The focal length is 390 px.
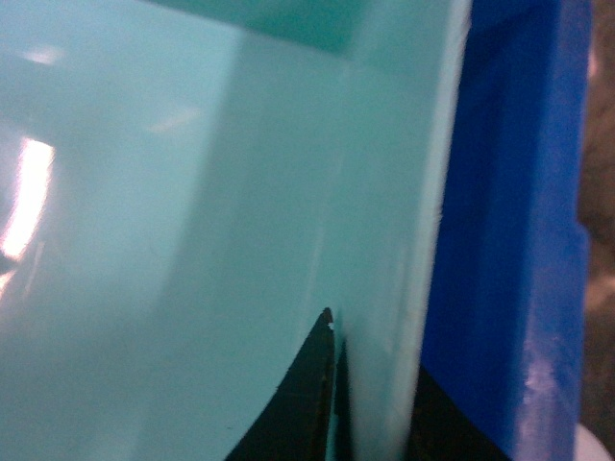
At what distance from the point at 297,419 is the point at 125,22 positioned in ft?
0.591

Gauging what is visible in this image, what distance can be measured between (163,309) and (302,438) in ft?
0.358

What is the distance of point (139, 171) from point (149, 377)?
0.276ft

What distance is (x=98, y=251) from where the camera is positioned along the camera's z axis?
15.4 centimetres

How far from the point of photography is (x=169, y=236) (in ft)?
0.520

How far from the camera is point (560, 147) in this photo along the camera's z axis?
0.414 ft

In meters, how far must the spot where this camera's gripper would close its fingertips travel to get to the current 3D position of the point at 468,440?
0.043

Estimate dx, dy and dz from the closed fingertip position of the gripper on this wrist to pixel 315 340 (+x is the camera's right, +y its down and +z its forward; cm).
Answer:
(-0.9, -0.1, -1.8)

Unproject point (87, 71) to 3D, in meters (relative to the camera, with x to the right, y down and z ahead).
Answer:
(-0.097, -0.072, 0.163)

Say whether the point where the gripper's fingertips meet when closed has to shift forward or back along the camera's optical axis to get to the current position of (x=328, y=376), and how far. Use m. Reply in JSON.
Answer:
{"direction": "back", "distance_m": 0.025}

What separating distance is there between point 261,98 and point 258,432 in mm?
145

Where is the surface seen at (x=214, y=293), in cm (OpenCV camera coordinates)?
(-4.1, 2.2, 15.7)

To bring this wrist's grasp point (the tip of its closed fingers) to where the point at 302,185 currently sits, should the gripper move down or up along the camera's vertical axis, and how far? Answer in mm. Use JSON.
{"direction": "up", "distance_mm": 46}

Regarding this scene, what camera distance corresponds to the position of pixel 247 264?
16.1 cm

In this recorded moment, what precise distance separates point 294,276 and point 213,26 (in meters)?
0.118

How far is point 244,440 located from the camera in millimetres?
62

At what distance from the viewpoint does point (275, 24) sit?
0.168 metres

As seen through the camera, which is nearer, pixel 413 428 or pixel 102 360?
pixel 413 428

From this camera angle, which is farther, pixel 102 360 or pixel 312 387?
pixel 102 360

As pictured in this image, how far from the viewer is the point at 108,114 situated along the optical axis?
0.162 meters

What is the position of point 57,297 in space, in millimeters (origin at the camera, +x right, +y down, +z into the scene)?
(-101, 23, 150)

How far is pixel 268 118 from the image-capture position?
6.72 inches

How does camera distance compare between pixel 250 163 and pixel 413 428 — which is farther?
pixel 250 163

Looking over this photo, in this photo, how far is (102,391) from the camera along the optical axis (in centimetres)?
14.7

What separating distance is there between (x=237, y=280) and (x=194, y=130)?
0.224 feet
